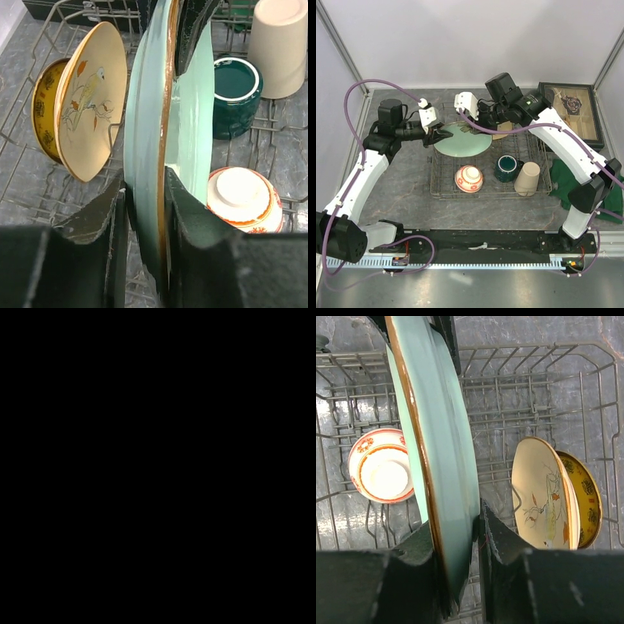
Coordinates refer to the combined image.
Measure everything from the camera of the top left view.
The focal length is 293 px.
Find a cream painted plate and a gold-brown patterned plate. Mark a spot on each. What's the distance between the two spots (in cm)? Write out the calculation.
Cream painted plate: at (90, 101), depth ≈ 38.4 cm
Gold-brown patterned plate: at (45, 111), depth ≈ 38.5 cm
Gap in the image plane ≈ 6.1 cm
Depth gap = 38.5 - 38.4 = 0.1 cm
Distance = √(gap in the image plane² + depth gap²) = √(6.1² + 0.1²) = 6.1 cm
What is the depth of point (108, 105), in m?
0.446
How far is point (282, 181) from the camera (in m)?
0.397
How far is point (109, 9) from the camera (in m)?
0.522
